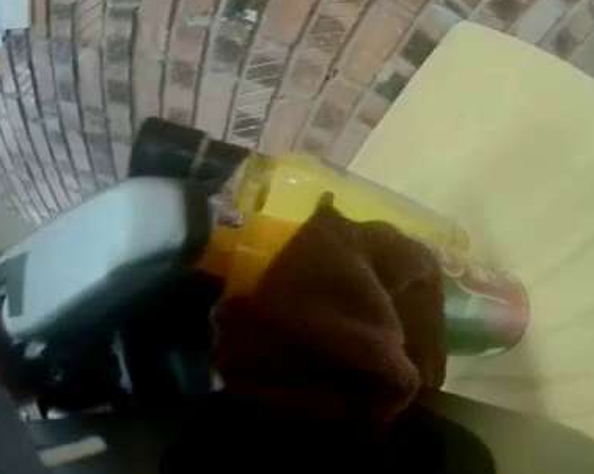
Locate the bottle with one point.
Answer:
(349,204)

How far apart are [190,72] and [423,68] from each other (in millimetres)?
345

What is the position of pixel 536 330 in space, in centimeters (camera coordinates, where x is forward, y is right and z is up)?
(8.5, 13.1, -5.0)

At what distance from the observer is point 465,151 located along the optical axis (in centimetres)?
17.4

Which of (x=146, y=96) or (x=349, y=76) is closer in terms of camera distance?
(x=349, y=76)

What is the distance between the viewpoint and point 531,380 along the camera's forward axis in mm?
77

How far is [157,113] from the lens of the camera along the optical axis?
0.383m

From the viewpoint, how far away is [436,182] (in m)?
0.203

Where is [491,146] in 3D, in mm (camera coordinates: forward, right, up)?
(148, 152, 77)

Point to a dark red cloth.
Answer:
(333, 322)

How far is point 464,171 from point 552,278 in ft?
0.384

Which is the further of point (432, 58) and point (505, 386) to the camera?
point (432, 58)

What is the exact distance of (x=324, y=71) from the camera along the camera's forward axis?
31.7 cm

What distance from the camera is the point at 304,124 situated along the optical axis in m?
0.390

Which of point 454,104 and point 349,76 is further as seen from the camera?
point 349,76

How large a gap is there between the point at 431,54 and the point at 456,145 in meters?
0.193

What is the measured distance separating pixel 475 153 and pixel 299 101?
0.932ft

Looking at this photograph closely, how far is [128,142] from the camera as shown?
1.394ft

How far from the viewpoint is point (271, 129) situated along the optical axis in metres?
0.403
